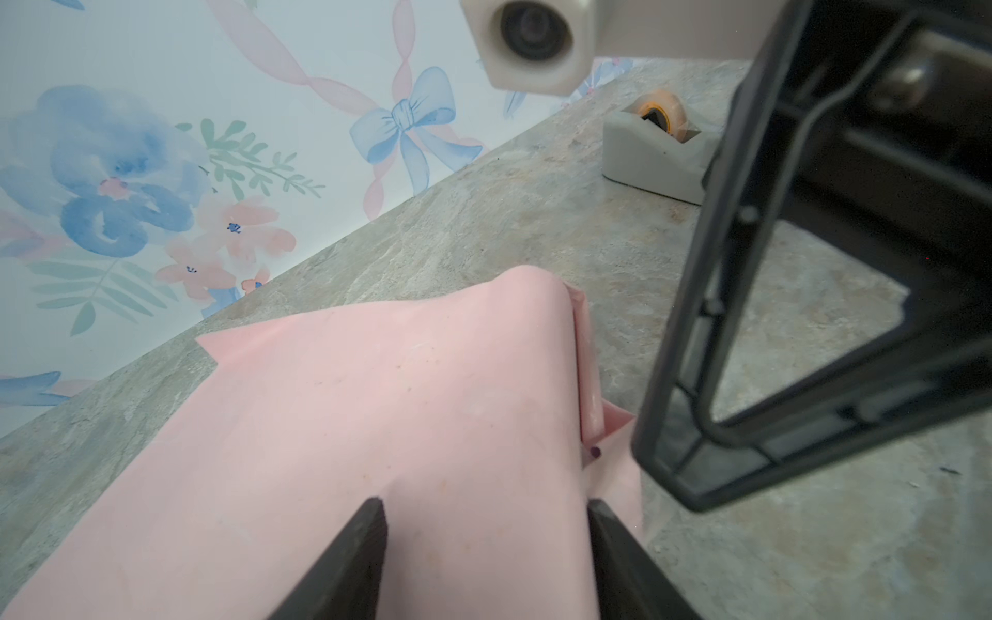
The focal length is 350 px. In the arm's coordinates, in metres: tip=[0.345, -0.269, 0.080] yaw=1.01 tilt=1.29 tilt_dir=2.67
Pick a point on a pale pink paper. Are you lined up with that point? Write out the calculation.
Pale pink paper: pixel (418, 403)
Going straight down, the gripper lands at: (485, 519)
Error right in the image ≈ -0.022 m
Error up in the image ≈ 0.036 m
Image right, in the arm's axes = (cos(yaw), sin(yaw)) = (cos(1.01), sin(1.01)) = (0.532, 0.847)
Image up, in the arm's axes = (-sin(yaw), cos(yaw)) = (-0.847, 0.532)
Move = error right × image right + error up × image up = -0.022 × (0.532, 0.847) + 0.036 × (-0.847, 0.532) = (-0.042, 0.001) m
New position = tip + move = (0.345, -0.269) + (-0.042, 0.001) = (0.303, -0.268) m
Distance to move = √((-0.042)² + 0.001²) = 0.042 m
Lined up (within 0.02 m)? 0.042 ≥ 0.02, so no
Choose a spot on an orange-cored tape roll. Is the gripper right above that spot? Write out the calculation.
Orange-cored tape roll: pixel (659, 102)
Going straight down, the gripper lands at: (485, 519)
Error right in the image ≈ 0.144 m
Error up in the image ≈ 0.280 m
Image right, in the arm's axes = (cos(yaw), sin(yaw)) = (cos(1.01), sin(1.01)) = (0.532, 0.847)
Image up, in the arm's axes = (-sin(yaw), cos(yaw)) = (-0.847, 0.532)
Move = error right × image right + error up × image up = 0.144 × (0.532, 0.847) + 0.280 × (-0.847, 0.532) = (-0.161, 0.271) m
New position = tip + move = (0.345, -0.269) + (-0.161, 0.271) = (0.184, 0.002) m
Distance to move = √((-0.161)² + 0.271²) = 0.315 m
Lined up (within 0.02 m)? 0.315 ≥ 0.02, so no
